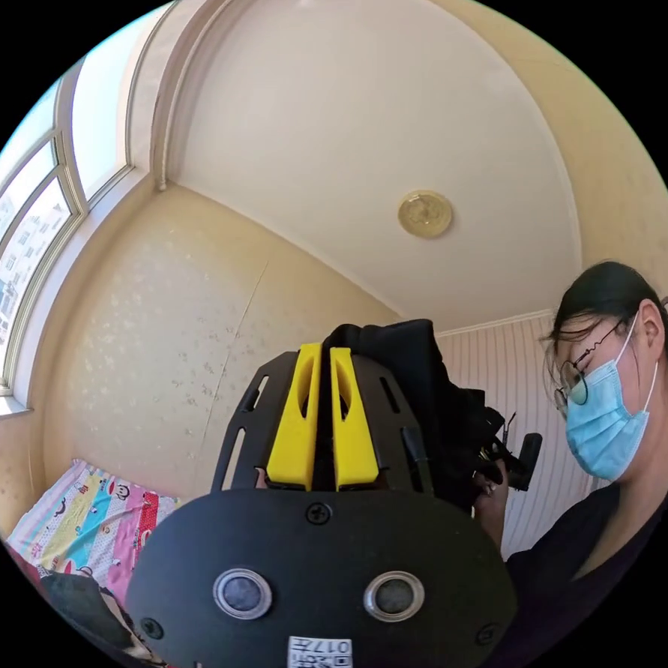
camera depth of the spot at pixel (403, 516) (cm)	4
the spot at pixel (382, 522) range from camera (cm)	4
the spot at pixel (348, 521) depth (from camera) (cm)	4
